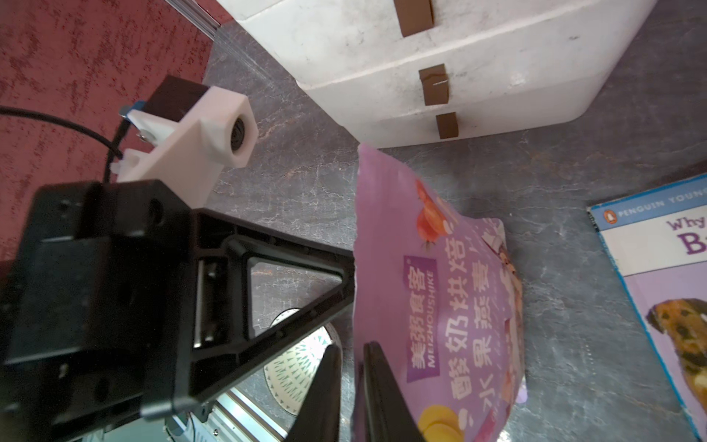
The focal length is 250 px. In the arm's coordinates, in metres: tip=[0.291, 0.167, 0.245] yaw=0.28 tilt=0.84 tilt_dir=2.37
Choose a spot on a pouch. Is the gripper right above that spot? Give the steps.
Pouch: pixel (440, 306)
Where the gripper would land: (446, 306)
Gap right in the image ≈ 0.027 m, after correcting for the viewing angle (in raw pixels, the point is left of the landing spot)
Gap up in the image ≈ 0.016 m
Image right, in the arm's axes = (cos(yaw), sin(yaw)) = (cos(0.28), sin(0.28)) = (0.961, 0.276)
Image up, in the arm's axes = (-sin(yaw), cos(yaw)) = (-0.276, 0.961)
Move = gap right · image right + gap up · image up = 0.027 · (0.961, 0.276) + 0.016 · (-0.276, 0.961) = (0.022, 0.023) m
Goal = tip + move = (0.291, 0.167) + (0.022, 0.023) = (0.313, 0.190) m
Length of the move = √(0.022² + 0.023²) = 0.032 m
Lined up (within 0.02 m)? 0.032 ≥ 0.02, so no
